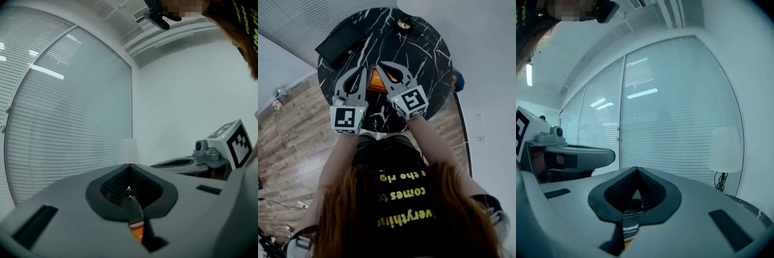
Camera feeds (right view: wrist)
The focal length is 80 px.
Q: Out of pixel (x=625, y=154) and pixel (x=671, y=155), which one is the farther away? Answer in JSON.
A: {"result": "pixel (x=625, y=154)"}
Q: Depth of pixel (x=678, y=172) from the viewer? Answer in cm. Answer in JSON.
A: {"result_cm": 51.4}
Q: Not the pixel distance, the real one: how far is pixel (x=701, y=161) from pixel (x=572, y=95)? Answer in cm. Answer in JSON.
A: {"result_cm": 331.7}
